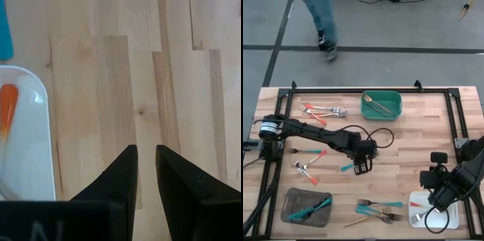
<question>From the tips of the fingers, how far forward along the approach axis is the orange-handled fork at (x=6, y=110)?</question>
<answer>About 119 mm.</answer>
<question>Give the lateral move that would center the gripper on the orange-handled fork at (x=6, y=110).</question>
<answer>Left by 140 mm.</answer>
